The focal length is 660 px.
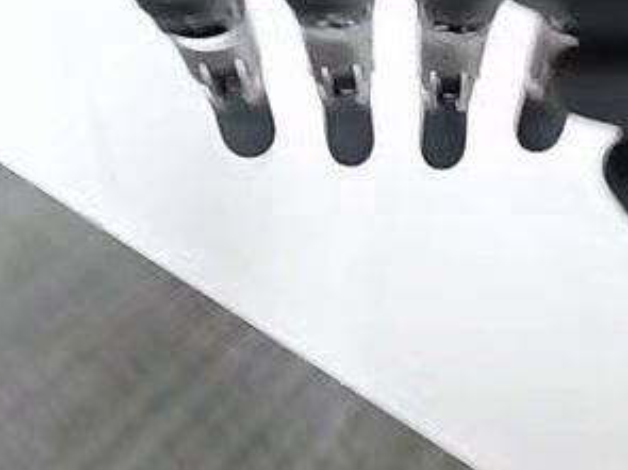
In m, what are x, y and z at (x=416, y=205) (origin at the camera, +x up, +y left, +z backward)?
(0.029, -0.098, -0.632)

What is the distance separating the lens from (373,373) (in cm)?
84.1

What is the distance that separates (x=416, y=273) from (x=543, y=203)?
0.649ft

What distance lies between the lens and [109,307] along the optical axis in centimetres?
89.3

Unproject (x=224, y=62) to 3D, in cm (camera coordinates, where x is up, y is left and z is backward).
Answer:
(3.7, 1.8, -14.8)

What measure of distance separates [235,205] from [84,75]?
262 mm

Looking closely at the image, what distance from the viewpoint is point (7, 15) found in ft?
3.174

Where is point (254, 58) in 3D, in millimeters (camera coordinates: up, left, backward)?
(39, 13, -152)

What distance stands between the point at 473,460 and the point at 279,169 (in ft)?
1.369

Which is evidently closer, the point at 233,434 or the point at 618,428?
the point at 618,428

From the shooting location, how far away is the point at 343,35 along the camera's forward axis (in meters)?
0.148

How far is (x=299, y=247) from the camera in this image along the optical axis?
2.644 ft

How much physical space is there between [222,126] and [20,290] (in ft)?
2.661

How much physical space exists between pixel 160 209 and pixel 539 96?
865mm

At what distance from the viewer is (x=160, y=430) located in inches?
30.97

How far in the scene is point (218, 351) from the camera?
0.852 metres

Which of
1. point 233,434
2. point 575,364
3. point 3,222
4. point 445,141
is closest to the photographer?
point 445,141

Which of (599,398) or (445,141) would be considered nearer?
(445,141)

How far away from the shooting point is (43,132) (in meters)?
1.076

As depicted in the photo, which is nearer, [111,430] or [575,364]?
[575,364]

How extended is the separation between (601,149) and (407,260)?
0.896 feet

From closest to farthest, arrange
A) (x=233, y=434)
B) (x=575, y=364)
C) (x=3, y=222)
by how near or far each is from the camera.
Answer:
1. (x=575, y=364)
2. (x=233, y=434)
3. (x=3, y=222)

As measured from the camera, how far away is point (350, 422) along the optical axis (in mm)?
791
